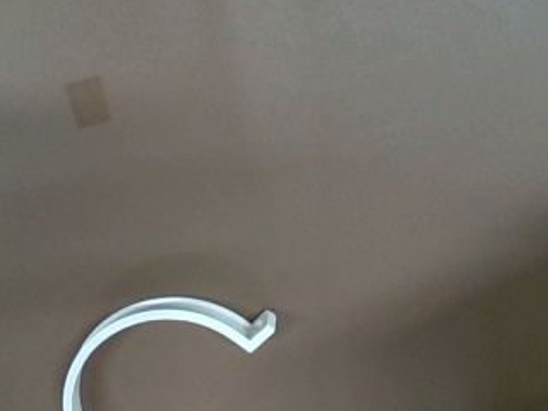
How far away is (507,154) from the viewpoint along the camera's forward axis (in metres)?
0.456

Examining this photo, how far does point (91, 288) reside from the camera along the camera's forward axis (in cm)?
45.7

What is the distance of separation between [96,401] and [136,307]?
8.5 cm

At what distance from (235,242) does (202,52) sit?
0.418 feet

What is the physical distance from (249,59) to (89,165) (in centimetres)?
12.5

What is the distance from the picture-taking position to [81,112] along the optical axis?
0.429 meters

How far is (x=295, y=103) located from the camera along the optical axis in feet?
1.438

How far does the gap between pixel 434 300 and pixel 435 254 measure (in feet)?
0.112

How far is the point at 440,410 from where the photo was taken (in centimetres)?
49.9

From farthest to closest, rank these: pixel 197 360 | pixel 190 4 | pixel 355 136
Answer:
pixel 197 360 → pixel 355 136 → pixel 190 4

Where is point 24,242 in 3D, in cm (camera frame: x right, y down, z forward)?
(-17.4, 2.5, 44.6)

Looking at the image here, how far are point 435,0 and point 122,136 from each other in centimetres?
21.3

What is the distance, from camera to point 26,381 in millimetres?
471

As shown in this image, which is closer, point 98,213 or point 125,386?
point 98,213

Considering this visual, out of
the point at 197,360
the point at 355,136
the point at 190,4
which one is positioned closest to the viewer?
the point at 190,4

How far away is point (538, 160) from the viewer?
0.459 meters

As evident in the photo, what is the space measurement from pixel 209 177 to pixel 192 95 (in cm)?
5.5

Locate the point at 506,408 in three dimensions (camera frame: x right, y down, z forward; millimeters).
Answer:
(171, 151, 501)

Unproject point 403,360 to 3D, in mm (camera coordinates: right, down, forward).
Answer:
(93, 113, 487)

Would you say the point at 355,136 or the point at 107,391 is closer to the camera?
the point at 355,136

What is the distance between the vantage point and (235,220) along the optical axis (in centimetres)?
45.3

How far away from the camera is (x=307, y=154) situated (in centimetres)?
44.7

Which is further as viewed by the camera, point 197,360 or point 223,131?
point 197,360
